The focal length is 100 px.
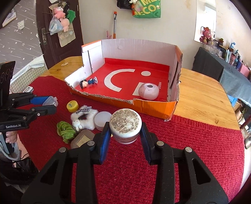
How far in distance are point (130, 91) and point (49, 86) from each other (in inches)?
12.63

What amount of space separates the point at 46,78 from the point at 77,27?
4.720 feet

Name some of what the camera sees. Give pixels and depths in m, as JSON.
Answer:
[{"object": "pink round gadget", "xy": [148, 91], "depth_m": 0.200}]

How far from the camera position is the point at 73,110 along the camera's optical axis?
201mm

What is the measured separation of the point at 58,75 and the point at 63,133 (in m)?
0.36

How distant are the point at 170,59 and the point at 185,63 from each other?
111.0 cm

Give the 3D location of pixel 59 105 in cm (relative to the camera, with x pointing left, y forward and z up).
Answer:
(17.7, 22.0, -1.6)

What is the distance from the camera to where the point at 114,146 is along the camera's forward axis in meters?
0.15

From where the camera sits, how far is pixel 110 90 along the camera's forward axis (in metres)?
0.25

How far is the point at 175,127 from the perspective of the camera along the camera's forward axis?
0.17 m

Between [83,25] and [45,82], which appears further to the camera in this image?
[83,25]

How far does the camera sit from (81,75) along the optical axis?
0.926ft

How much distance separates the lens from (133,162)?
127 mm

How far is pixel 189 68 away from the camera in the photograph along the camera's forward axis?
108.2 centimetres

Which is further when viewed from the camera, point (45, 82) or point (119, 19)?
point (119, 19)

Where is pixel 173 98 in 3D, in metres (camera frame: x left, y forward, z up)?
(-0.100, 0.182, 0.003)

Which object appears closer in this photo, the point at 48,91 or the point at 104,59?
the point at 48,91

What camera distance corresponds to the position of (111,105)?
0.21 meters
